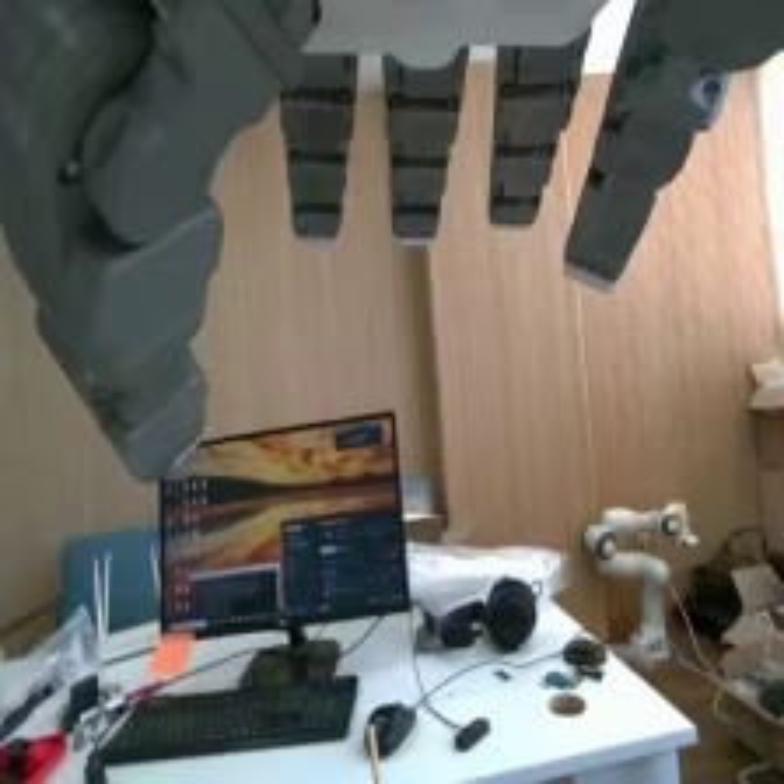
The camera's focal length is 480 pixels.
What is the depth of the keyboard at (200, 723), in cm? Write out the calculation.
Actual size ≈ 41.6 cm
Opposite edges: (118, 733), (351, 707)
Apparent size = sqrt((351 - 118)^2 + (733 - 707)^2) = 234 px
Depth = focal length * actual size / apparent size = 480 * 41.6 / 234 = 85.3 cm
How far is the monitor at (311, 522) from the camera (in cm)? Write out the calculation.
Actual size ≈ 51.3 cm
Opposite edges: (164, 537), (401, 514)
Apparent size = sqrt((401 - 164)^2 + (537 - 514)^2) = 238 px
Depth = focal length * actual size / apparent size = 480 * 51.3 / 238 = 103.5 cm
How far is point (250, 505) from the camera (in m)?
1.029
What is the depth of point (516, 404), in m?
2.537
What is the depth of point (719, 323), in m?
2.772
